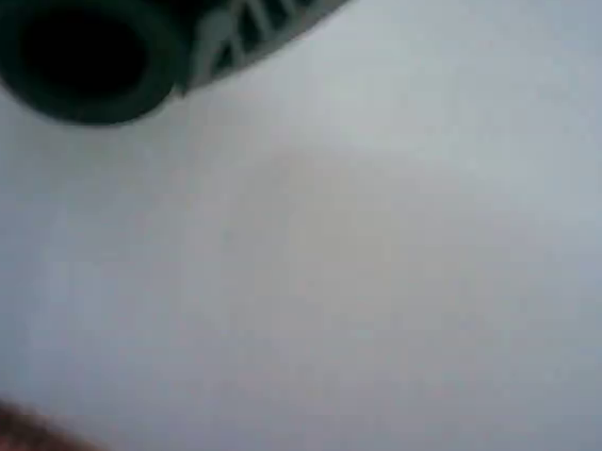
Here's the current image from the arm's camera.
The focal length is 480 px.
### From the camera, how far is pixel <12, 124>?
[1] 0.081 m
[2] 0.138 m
[2] 0.138 m

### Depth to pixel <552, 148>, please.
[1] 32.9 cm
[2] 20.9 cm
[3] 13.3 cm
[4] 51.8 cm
[3] 13.3 cm

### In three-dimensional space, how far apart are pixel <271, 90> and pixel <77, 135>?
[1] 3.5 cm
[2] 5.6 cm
[2] 5.6 cm

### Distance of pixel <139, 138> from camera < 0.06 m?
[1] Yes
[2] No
[2] No

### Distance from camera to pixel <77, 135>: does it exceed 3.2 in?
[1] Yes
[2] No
[1] Yes

